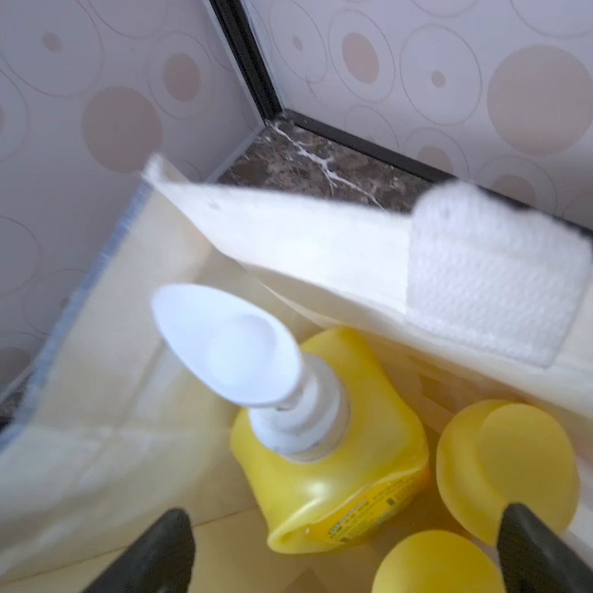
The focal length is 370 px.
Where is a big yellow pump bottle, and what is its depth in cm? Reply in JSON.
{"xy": [329, 447], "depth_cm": 13.8}
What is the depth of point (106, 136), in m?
0.501
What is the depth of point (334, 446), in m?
0.141
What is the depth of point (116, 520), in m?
0.146
